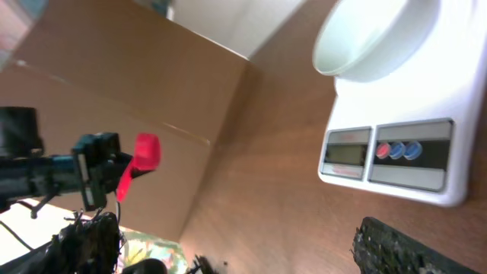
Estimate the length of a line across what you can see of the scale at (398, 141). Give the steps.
Real size ≈ 14.9 cm
Edges: (335, 81), (481, 106)
Size in pixels = √((481 − 335)² + (106 − 81)²) = 148 px
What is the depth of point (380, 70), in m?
0.222
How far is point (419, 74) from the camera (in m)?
0.206
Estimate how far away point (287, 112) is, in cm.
50.5
